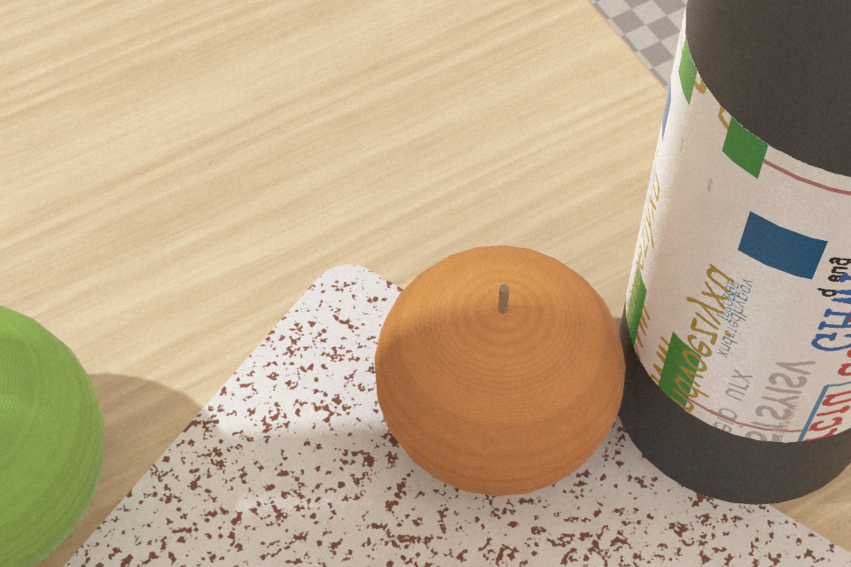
How much further away from here is the spot at (32, 519) than the spot at (730, 159)? [m] -> 0.06 m.
I need to know which of the spot at (86, 424) and the spot at (161, 384) is farther from the camera. -> The spot at (161, 384).
What is the distance between the camera and the spot at (658, 385)? [m] -> 0.36 m.
At what distance from the camera does the spot at (575, 443) appear? [m] -> 0.35 m.
